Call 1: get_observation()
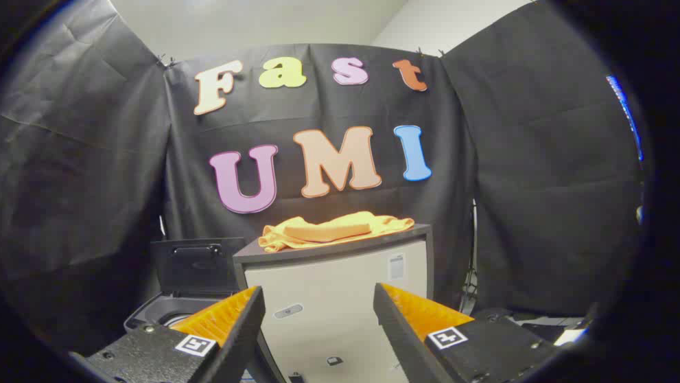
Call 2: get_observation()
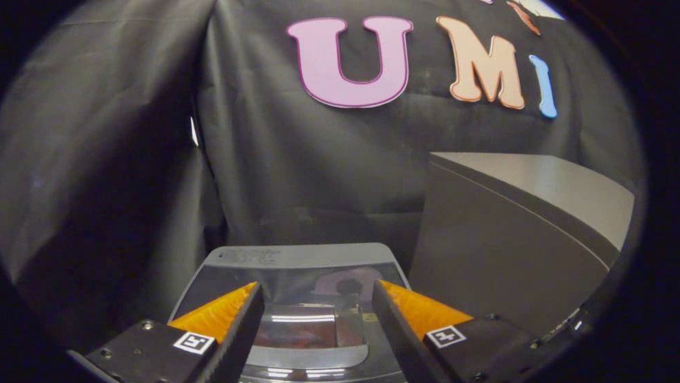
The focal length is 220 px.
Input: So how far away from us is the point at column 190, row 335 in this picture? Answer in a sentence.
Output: By my estimate, the point at column 190, row 335 is 2.3in from the camera.
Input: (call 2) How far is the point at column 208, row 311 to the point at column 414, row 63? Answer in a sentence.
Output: The real-world distance between the point at column 208, row 311 and the point at column 414, row 63 is approximately 19.7in.
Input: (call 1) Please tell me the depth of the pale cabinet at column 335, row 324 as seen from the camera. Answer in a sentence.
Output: The camera sees the pale cabinet at column 335, row 324 at a depth of 14.8in.
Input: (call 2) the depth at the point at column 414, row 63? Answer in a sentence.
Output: The point at column 414, row 63 appears at a camera distance of 14.0in.
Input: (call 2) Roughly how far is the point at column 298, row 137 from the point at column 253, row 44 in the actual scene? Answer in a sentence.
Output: The Euclidean distance from the point at column 298, row 137 to the point at column 253, row 44 measures 8.5in.
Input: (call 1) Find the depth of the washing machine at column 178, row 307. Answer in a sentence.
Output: The washing machine at column 178, row 307 sits 18.6in from the camera.
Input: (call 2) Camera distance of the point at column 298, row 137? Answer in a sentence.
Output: By my estimate, the point at column 298, row 137 is 14.4in from the camera.
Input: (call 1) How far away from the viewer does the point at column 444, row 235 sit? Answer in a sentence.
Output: The distance between the lens and the point at column 444, row 235 is 37.2in.
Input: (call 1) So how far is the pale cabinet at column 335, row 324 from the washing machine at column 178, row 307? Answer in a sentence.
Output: The segment joining the pale cabinet at column 335, row 324 and the washing machine at column 178, row 307 has a length of 20.3in.
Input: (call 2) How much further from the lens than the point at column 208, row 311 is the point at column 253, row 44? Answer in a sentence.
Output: The range offset of the point at column 253, row 44 beyond the point at column 208, row 311 is 7.7in.
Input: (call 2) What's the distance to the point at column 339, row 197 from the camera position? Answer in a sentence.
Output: The depth of the point at column 339, row 197 is 15.9in.
